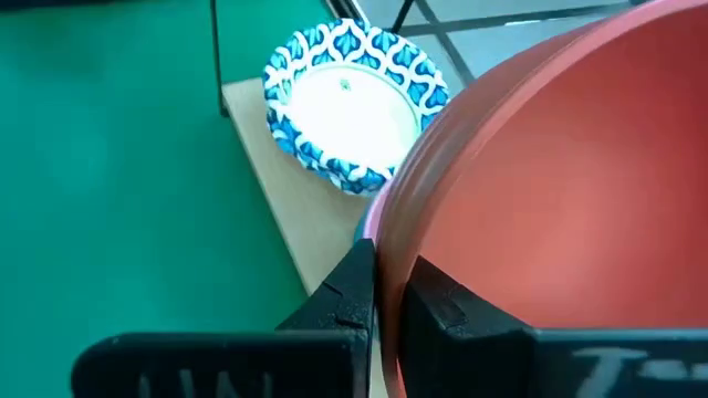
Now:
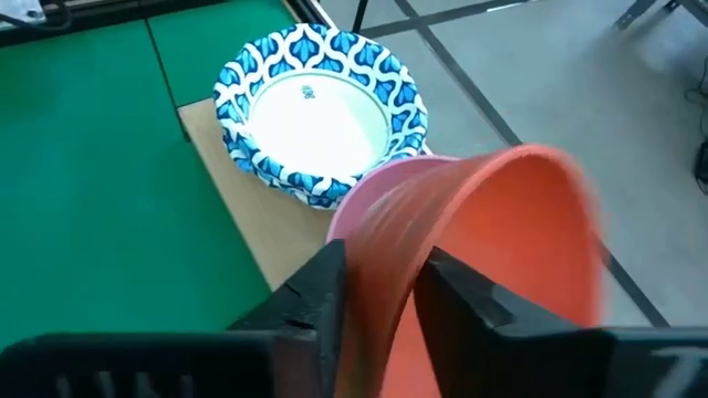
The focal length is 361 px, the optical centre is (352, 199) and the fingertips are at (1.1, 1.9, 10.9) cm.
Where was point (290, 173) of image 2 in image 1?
[329, 157]
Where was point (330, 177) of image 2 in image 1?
[365, 166]
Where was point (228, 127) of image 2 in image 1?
[275, 108]
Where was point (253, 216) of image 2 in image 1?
[286, 194]
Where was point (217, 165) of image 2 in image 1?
[255, 144]
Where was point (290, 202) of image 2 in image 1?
[322, 185]
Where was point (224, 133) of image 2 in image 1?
[269, 113]
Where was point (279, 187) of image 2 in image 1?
[316, 170]
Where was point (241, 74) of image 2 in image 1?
[289, 60]
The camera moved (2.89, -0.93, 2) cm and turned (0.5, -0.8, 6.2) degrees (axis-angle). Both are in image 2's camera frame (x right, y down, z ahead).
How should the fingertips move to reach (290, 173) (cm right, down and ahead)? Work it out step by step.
In image 1: (329, 157)
Lens distortion: small
With the camera's turn undone = (329, 157) rotated by (-0.5, 0.8, -6.2) degrees = (330, 163)
Parallax in x = 330 − 290 = 40 px
Pixels from centre = 330 − 352 = -22 px
Depth = (focal length × move right − pixels from centre × move ahead) / parallax = (361 × 2.89 − (-22) × 2) / 40 = (1043.29 − (-44)) / 40 = 1087.29 / 40 = 27.2 cm
Right of the camera = (x − centre x) × depth / focal length = (290 − 352) × 27.2 / 361 = -4.7 cm
Down from the camera = (y − centre y) × depth / focal length = (173 − 199) × 27.2 / 361 = -2.0 cm
From the fingertips = (right, down, depth) − fingertips = (-4.7, -2.0, 27.2) − (1.1, 1.9, 10.9) = (-5.8, -3.9, 16.3) cm
Between the fingers? no
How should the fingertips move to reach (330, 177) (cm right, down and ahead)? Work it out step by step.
In image 1: (365, 166)
Lens distortion: small
With the camera's turn undone = (365, 166) rotated by (-0.5, 0.8, -6.2) degrees = (367, 168)
Parallax in x = 367 − 330 = 37 px
Pixels from centre = 367 − 352 = 15 px
Depth = (focal length × move right − pixels from centre × move ahead) / parallax = (361 × 2.89 − 15 × 2) / 37 = (1043.29 − 30) / 37 = 1013.29 / 37 = 27.4 cm
Right of the camera = (x − centre x) × depth / focal length = (330 − 352) × 27.4 / 361 = -1.7 cm
Down from the camera = (y − centre y) × depth / focal length = (177 − 199) × 27.4 / 361 = -1.7 cm
From the fingertips = (right, down, depth) − fingertips = (-1.7, -1.7, 27.4) − (1.1, 1.9, 10.9) = (-2.8, -3.6, 16.5) cm
Between the fingers? no
